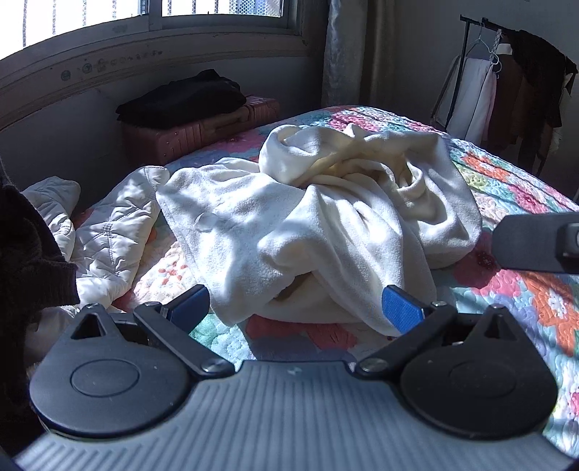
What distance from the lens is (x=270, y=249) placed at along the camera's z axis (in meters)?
0.23

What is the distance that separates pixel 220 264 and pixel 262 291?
5.3 centimetres

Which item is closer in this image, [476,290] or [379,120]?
[476,290]

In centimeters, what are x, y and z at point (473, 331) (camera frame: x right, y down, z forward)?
(5.8, 3.5, 6.7)

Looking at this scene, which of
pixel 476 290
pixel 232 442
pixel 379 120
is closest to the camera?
pixel 232 442

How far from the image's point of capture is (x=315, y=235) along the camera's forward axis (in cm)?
23.2

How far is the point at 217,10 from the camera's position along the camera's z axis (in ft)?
2.96

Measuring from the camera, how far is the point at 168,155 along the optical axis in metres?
0.54

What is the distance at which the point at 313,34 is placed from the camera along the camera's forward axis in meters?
1.06

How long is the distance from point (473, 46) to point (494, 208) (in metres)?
0.91

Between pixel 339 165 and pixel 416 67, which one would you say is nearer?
pixel 339 165

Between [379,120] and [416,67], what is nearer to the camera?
[379,120]

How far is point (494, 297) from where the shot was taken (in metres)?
0.29

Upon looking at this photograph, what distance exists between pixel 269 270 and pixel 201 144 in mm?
471

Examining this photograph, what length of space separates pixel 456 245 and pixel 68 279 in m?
0.43

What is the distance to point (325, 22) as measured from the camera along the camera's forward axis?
1016 mm

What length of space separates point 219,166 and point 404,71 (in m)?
1.31

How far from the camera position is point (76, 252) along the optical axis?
286 mm

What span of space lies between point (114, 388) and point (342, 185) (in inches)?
12.63

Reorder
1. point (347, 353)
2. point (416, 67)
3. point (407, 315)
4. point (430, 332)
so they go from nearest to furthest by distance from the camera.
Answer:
1. point (430, 332)
2. point (407, 315)
3. point (347, 353)
4. point (416, 67)

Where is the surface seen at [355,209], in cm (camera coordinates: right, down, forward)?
(7.2, -1.6, 30.0)

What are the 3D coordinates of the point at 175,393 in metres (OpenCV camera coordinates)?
(-0.026, 0.038, 0.047)

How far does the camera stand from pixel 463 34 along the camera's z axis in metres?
0.83
